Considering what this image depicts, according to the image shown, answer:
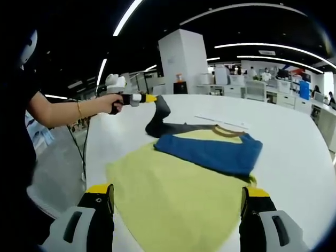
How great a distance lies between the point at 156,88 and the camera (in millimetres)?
2275

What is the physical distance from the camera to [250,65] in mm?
4565

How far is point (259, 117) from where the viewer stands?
434 millimetres

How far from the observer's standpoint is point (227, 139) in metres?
0.325

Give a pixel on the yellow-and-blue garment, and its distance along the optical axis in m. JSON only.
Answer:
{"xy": [179, 178], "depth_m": 0.234}

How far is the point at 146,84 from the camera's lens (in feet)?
19.308

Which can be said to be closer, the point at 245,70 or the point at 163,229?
the point at 163,229

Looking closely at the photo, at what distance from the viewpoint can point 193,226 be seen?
0.126m

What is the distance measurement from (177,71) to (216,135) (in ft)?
10.047

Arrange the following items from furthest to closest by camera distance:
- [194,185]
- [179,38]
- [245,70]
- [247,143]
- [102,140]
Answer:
[245,70]
[179,38]
[102,140]
[247,143]
[194,185]

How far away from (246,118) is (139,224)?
573mm

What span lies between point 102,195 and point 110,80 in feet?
1.158

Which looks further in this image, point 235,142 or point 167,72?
point 167,72

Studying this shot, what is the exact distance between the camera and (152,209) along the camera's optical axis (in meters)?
0.171

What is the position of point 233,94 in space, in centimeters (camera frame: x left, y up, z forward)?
(-135.4, 68.7, 199.7)

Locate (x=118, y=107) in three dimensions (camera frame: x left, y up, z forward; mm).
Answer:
(167, 66, 357)

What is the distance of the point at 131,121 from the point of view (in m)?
0.735

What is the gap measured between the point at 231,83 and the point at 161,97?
234.6 centimetres
